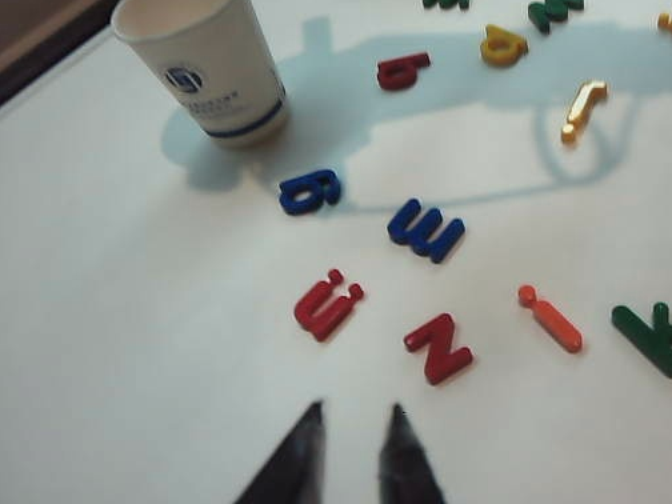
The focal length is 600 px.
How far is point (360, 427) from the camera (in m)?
0.232
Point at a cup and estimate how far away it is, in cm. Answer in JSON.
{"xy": [204, 51], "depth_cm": 30.0}
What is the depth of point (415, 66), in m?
0.367
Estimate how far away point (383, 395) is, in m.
0.237
